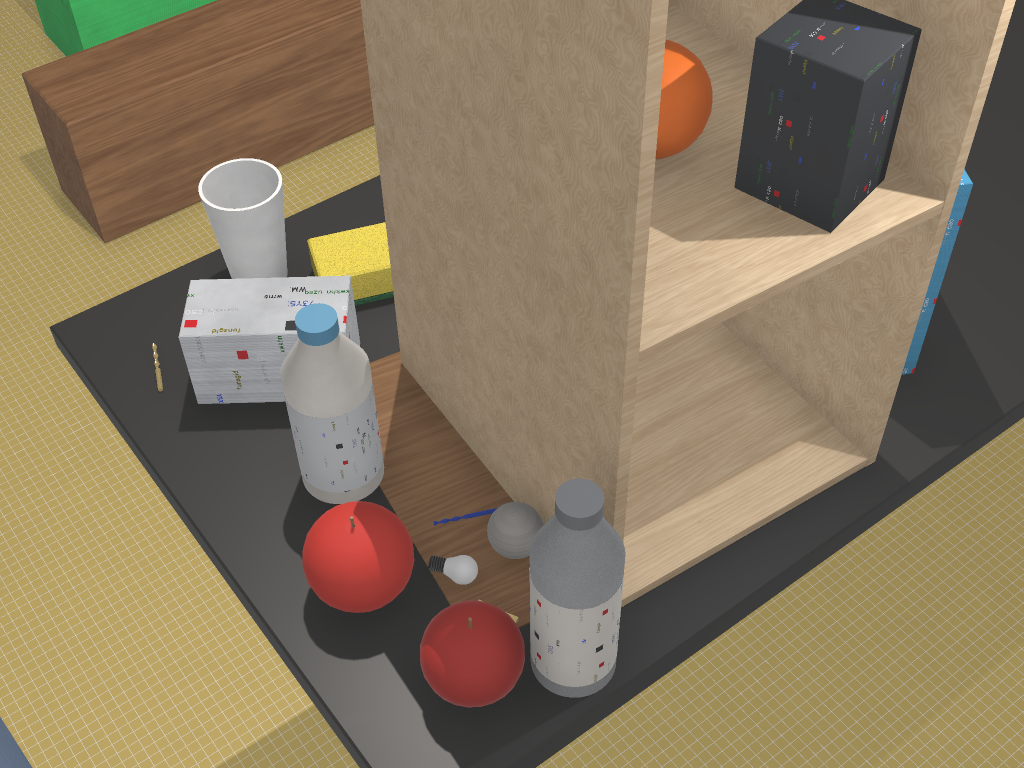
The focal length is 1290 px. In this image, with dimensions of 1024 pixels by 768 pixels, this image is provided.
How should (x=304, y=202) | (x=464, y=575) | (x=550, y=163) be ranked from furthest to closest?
(x=304, y=202) → (x=464, y=575) → (x=550, y=163)

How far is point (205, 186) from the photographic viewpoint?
1128 millimetres

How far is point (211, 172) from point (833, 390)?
0.56 metres

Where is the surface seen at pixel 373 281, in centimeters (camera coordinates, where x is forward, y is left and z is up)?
(115.5, 12.4, 9.2)

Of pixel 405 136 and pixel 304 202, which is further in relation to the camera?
pixel 304 202

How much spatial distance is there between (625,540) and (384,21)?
41.6cm

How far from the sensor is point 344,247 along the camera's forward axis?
1.17 m

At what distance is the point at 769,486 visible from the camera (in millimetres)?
1010

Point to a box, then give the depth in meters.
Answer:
[824, 108], 0.759 meters

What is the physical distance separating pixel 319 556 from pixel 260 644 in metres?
0.99

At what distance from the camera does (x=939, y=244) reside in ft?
2.84

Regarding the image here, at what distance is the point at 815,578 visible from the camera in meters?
1.90

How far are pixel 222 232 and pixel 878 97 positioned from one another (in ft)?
1.95

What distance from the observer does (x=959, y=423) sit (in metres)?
1.06

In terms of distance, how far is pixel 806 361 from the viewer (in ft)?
3.43

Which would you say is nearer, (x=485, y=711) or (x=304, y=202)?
(x=485, y=711)

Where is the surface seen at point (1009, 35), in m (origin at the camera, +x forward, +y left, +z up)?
(1.450, -0.559, 0.392)

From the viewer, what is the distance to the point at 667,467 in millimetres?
1024
